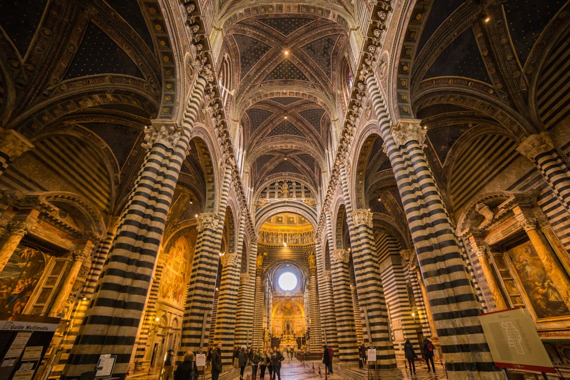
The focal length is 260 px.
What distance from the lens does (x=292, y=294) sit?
39.3 m

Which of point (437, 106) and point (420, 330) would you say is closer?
point (437, 106)

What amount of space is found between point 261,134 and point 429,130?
13.0m

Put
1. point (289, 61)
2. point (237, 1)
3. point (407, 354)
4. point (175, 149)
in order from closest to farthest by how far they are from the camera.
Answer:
1. point (175, 149)
2. point (407, 354)
3. point (237, 1)
4. point (289, 61)

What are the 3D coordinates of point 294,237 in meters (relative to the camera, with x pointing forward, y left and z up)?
(33.22, -1.26, -6.03)

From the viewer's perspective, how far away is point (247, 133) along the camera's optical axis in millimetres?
21422

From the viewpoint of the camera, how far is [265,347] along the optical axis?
98.4ft

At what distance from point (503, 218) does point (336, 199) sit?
824cm

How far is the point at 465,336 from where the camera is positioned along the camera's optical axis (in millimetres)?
5359

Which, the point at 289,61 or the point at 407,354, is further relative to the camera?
the point at 289,61

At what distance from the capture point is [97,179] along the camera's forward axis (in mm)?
13180

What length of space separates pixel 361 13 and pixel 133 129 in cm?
1186

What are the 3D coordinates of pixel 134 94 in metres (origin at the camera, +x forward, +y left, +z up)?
(9.80, 5.58, 3.54)

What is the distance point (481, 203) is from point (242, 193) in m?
13.5

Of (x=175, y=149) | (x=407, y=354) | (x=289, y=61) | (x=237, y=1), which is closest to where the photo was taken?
(x=175, y=149)

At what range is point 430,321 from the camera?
56.2ft

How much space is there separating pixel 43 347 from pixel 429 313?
1975cm

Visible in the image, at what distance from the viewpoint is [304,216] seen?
26.5 meters

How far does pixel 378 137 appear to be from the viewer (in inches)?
436

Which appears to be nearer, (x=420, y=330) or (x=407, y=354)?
(x=407, y=354)

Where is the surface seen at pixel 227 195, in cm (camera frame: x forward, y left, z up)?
(1367, 297, -30)

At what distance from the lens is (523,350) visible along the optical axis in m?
3.48

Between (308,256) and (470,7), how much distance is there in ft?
91.9
